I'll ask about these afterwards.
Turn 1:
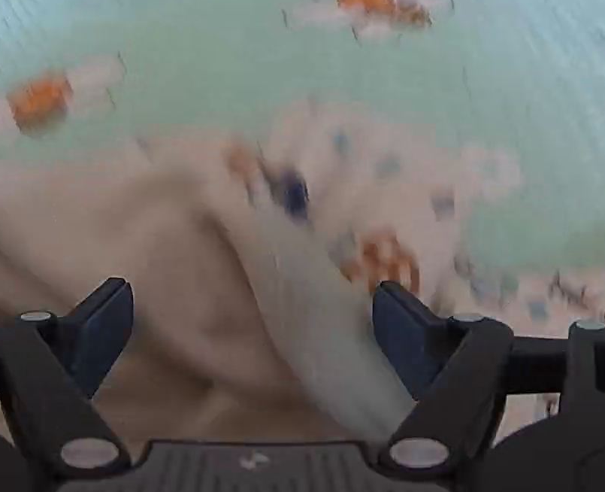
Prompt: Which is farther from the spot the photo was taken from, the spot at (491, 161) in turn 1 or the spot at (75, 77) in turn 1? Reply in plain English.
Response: That's the spot at (75, 77) in turn 1.

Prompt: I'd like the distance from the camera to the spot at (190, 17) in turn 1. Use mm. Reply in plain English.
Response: It's 490 mm away.

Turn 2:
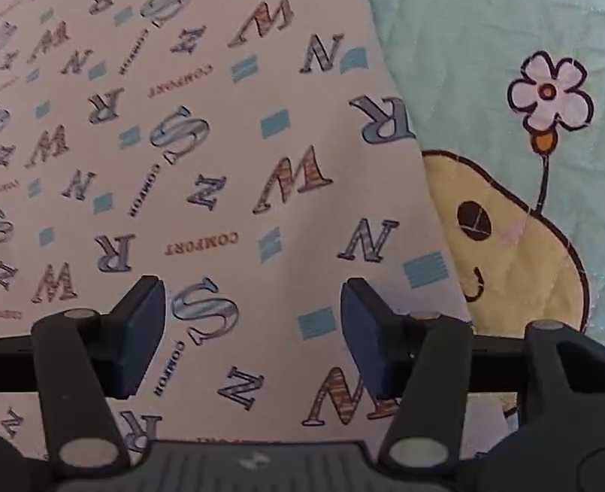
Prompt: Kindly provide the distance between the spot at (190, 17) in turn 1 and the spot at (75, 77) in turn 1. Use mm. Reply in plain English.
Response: Around 137 mm.

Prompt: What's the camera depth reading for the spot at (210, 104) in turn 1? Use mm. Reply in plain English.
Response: Close to 378 mm.

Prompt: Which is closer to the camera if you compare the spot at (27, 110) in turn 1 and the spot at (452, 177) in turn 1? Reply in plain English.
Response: That's the spot at (452, 177) in turn 1.

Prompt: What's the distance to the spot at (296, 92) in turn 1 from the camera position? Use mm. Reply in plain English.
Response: Depth: 389 mm.

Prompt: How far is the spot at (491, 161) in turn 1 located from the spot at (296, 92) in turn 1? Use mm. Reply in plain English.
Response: 146 mm

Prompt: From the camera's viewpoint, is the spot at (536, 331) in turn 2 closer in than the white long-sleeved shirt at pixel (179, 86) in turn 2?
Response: Yes.

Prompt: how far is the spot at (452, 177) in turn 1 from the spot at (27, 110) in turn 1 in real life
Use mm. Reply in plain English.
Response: The distance is about 307 mm.

